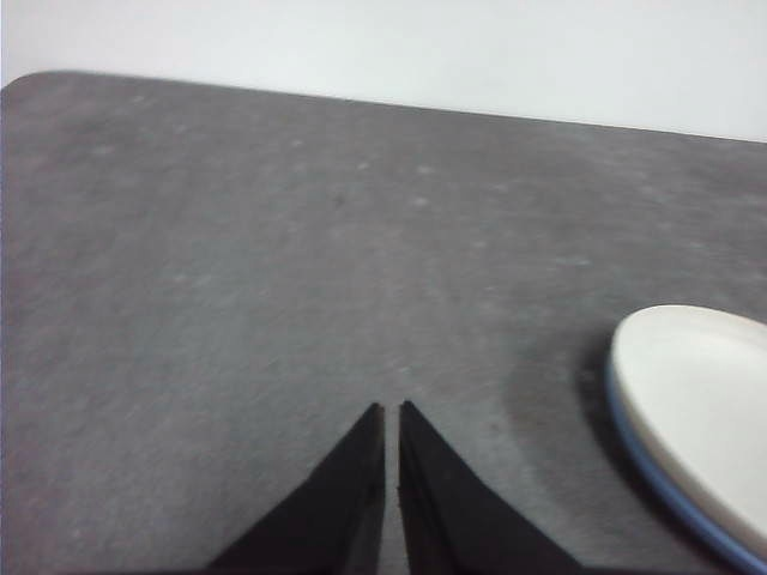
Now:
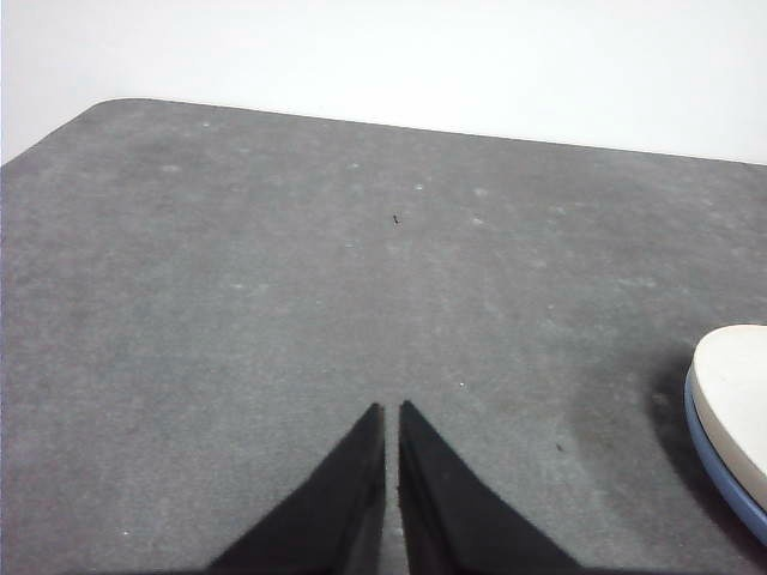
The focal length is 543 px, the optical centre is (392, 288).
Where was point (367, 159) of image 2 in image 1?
[310, 136]
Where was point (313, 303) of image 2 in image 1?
[257, 293]
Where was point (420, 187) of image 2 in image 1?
[363, 165]
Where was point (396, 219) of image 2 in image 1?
[339, 201]
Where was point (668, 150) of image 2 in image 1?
[605, 123]
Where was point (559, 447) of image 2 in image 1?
[493, 427]
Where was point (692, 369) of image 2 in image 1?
[615, 350]
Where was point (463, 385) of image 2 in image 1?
[405, 370]
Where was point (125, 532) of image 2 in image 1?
[75, 532]
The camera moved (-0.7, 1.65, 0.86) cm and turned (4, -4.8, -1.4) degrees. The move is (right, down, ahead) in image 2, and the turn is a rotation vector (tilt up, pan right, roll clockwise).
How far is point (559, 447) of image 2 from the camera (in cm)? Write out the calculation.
Same point in image 1: (493, 427)
Lens distortion: small
Corrected for the turn = (493, 427) rotated by (-4, 4.8, 1.4) degrees = (540, 474)
Parallax in y = 474 - 447 = 27 px
Pixels from centre = 474 - 288 = 186 px
Depth = (focal length * move down - pixels from centre * move ahead) / parallax = (543 * 1.65 - 186 * 0.86) / 27 = (895.95 - 159.96) / 27 = 735.99 / 27 = 27.3 cm
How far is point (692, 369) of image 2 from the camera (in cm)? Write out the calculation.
Same point in image 1: (615, 350)
Lens distortion: small
Corrected for the turn = (615, 350) rotated by (-4, 4.8, 1.4) degrees = (671, 398)
Parallax in y = 398 - 369 = 29 px
Pixels from centre = 398 - 288 = 110 px
Depth = (focal length * move down - pixels from centre * move ahead) / parallax = (543 * 1.65 - 110 * 0.86) / 29 = (895.95 - 94.6) / 29 = 801.35 / 29 = 27.6 cm
